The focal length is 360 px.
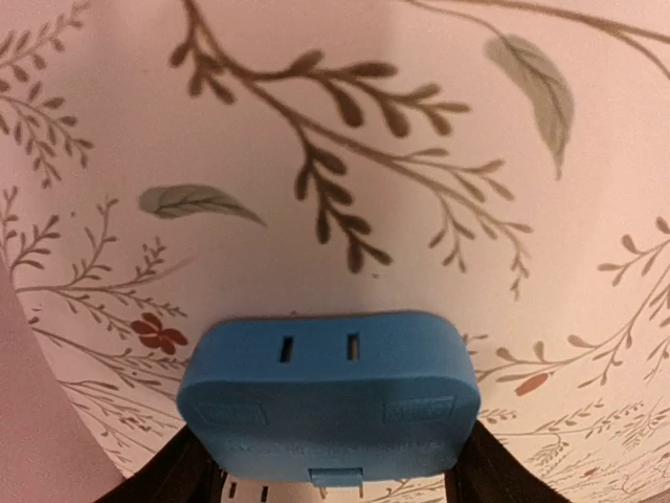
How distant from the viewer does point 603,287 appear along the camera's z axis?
69 mm

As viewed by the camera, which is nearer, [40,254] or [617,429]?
[40,254]

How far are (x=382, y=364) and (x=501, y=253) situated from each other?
0.032 meters

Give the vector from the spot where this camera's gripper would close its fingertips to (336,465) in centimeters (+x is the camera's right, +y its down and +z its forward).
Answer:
(0.1, 0.0, -1.7)

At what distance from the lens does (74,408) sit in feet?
0.352

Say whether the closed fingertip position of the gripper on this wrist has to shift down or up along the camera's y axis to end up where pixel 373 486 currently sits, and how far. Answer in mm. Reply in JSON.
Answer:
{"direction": "down", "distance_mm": 46}

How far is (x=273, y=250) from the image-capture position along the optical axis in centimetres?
6.6

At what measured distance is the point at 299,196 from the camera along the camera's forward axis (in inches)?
2.39

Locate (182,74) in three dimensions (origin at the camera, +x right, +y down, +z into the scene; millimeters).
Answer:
(-24, -28, 50)

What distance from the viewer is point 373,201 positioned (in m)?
0.061

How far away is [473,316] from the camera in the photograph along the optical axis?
74mm

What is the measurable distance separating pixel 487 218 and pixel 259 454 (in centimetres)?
7.2

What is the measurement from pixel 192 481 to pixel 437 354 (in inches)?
2.62

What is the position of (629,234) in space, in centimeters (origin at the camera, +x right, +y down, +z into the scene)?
(6.7, -0.3, 6.1)

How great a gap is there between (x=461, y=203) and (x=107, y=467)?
202 mm

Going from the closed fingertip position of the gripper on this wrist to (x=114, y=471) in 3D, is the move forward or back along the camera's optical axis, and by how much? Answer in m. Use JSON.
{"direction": "forward", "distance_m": 0.047}

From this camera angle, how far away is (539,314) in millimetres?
73

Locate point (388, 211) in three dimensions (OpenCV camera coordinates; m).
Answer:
(0.010, -0.006, 0.062)

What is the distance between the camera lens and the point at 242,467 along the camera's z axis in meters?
0.079

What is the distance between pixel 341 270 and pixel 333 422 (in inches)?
1.21

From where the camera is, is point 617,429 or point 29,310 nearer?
point 29,310

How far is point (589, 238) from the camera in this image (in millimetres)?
63

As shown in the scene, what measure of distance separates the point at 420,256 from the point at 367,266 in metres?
0.010

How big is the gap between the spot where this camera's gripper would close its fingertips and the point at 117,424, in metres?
0.085
